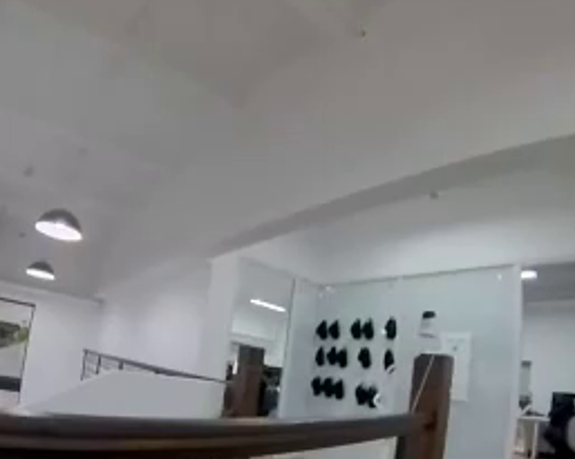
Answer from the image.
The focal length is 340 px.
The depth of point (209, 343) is 2.95m.
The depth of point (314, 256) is 4.30m.
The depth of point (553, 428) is 3.68m.
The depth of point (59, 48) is 2.45m.
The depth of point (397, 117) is 1.89m.
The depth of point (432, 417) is 1.20m.
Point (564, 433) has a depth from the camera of 3.54m.
